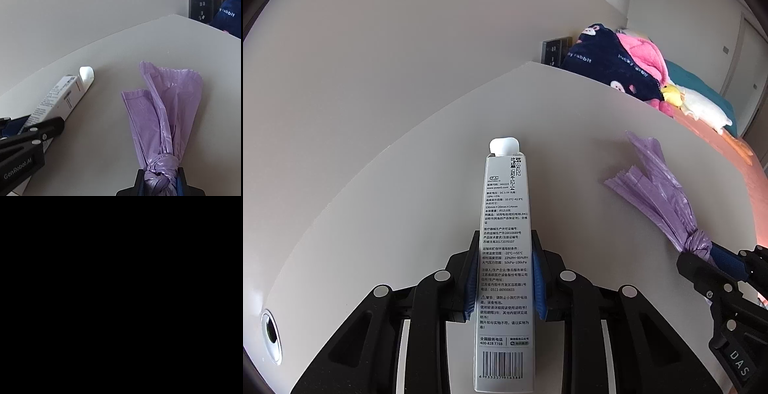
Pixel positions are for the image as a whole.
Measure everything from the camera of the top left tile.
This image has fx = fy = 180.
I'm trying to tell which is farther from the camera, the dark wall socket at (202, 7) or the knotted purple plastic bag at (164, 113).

dark wall socket

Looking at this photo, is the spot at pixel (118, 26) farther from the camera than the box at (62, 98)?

yes

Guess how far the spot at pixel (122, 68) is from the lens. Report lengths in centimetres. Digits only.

25.2

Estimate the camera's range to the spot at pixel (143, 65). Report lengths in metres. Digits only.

0.168

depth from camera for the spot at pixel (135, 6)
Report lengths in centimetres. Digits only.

34.1

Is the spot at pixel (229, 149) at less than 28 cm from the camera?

yes

